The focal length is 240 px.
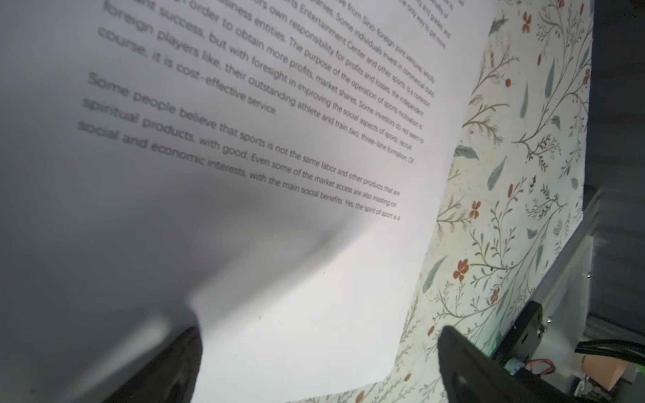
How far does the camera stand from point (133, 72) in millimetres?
73

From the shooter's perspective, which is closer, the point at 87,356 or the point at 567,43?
the point at 87,356

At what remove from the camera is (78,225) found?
0.233 feet

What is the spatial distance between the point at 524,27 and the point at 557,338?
0.441 metres

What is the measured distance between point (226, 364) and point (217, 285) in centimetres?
3.7

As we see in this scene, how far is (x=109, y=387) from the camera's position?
8.4 centimetres

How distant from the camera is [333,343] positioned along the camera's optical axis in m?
0.136

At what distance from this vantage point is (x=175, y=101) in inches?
3.11

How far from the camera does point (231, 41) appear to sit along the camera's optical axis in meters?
0.085

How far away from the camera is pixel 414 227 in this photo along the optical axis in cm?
15.5

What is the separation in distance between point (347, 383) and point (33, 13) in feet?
0.641

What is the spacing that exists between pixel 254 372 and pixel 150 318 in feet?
0.178

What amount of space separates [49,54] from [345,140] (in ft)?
0.327

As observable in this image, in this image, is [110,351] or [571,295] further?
[571,295]

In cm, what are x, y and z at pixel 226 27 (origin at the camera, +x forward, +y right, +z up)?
(8.3, -3.3, 5.6)

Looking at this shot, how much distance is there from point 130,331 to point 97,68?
0.261ft

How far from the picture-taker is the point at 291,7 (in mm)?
93

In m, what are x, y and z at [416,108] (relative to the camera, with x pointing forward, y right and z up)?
(0.137, 0.053, 0.049)

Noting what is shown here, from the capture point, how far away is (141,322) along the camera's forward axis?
8.4 centimetres

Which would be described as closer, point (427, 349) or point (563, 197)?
point (427, 349)

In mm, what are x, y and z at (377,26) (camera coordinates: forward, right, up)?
(115, 26, 77)

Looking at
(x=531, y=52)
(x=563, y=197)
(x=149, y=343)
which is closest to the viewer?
(x=149, y=343)

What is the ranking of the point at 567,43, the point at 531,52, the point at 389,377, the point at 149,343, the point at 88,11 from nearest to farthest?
the point at 88,11 → the point at 149,343 → the point at 389,377 → the point at 531,52 → the point at 567,43
